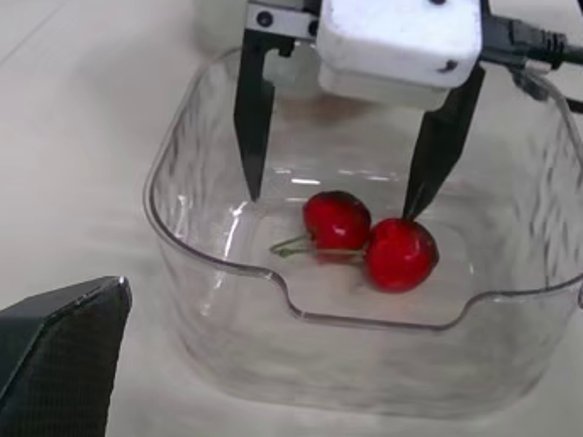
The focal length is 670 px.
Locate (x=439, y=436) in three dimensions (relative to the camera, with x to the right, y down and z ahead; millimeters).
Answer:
(54, 79, 237)

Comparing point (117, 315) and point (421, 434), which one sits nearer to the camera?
point (117, 315)

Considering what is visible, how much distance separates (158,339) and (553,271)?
157mm

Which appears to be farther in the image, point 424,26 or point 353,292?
point 353,292

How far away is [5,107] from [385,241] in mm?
253

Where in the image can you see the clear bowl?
[261, 342]

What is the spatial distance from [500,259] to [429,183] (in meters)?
0.052

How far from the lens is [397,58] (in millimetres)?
193

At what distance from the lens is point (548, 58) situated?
0.734ft

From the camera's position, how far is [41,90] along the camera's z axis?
421 millimetres

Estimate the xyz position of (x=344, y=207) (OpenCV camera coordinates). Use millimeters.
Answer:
(24, -5, 305)

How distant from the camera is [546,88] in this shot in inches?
10.83

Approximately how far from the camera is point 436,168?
11.20 inches

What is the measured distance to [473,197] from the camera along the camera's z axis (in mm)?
341

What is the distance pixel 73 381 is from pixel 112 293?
19 millimetres

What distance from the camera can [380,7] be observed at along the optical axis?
196mm

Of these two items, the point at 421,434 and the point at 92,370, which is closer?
the point at 92,370

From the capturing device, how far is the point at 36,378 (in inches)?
2.67
